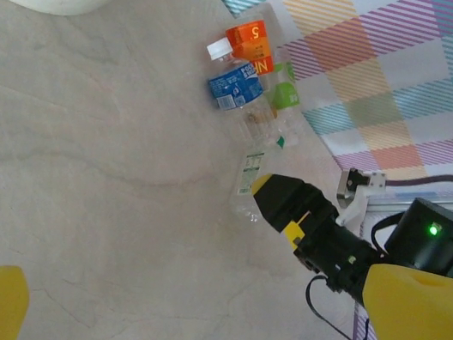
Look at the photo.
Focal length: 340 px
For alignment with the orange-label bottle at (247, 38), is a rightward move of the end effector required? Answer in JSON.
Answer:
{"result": true}
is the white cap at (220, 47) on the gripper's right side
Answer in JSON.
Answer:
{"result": true}
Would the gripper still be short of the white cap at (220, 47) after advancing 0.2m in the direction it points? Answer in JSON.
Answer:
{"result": true}
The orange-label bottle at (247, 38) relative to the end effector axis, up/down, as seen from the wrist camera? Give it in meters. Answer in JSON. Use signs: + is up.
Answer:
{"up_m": 0.012}
